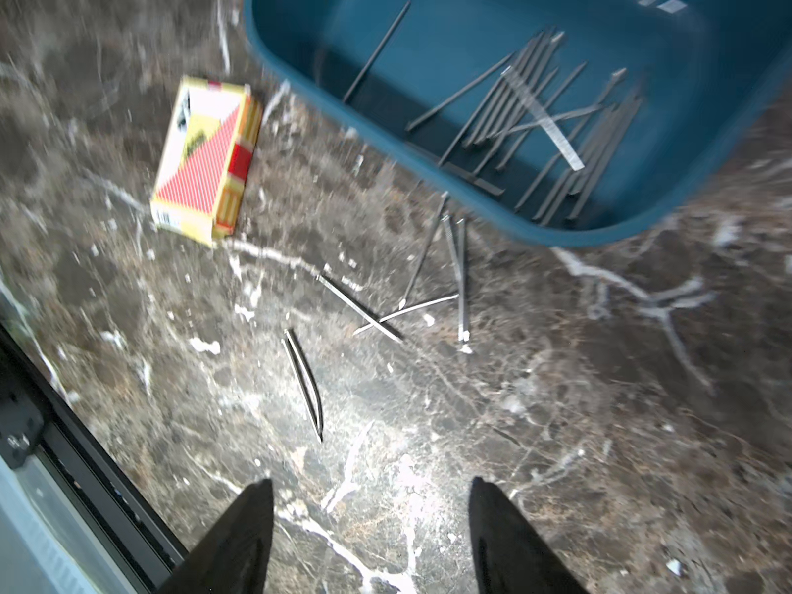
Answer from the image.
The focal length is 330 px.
Getting the fingertips onto the teal-blue plastic tub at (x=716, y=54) requires moving 179 mm right, 119 mm up and 147 mm forward.
I can touch the storage box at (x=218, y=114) with my fingertips by moving 114 mm left, 96 mm up and 219 mm forward.
